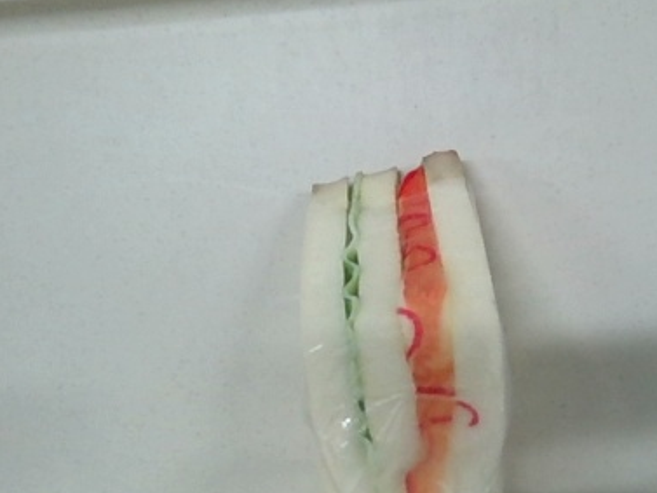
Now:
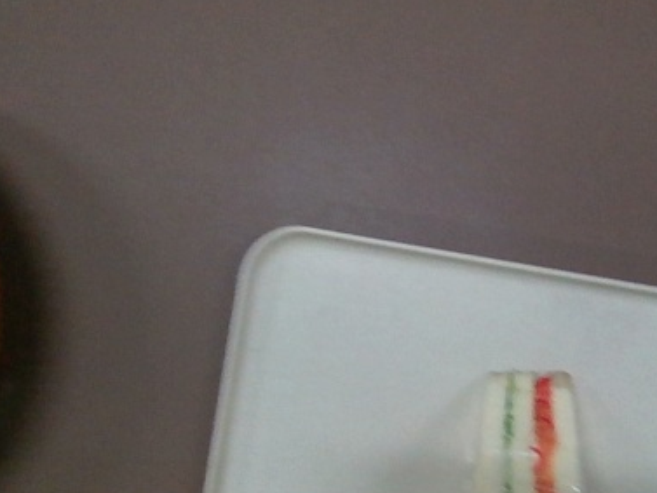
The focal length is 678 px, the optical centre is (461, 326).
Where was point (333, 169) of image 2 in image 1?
out of view
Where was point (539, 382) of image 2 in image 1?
[403, 183]
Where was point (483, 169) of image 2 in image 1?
out of view
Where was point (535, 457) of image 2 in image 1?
[409, 329]
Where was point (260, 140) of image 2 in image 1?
out of view
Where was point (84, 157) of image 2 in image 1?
out of view
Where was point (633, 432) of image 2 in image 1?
[619, 248]
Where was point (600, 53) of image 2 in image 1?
out of view
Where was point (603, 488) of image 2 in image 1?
[588, 359]
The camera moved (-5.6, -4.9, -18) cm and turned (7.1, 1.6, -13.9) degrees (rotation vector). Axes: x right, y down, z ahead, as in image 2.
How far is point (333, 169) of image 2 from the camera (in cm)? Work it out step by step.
Match in image 1: out of view, so can't triangulate
Depth ≈ 40.2 cm
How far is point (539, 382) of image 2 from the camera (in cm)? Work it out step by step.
Match in image 1: (403, 183)
Lens distortion: small
With the camera's turn undone = (403, 183) rotated by (-7.1, -1.6, 13.9) degrees = (411, 256)
Shift in x = 411 - 539 = -128 px
Pixels from centre = 411 - 461 = -50 px
Depth = (focal length * move right - pixels from centre * move ahead) / shift = (678 * (-5.6) - (-50) * (-18)) / (-128) = (-3796.8 - 900) / (-128) = -4696.8 / (-128) = 36.7 cm
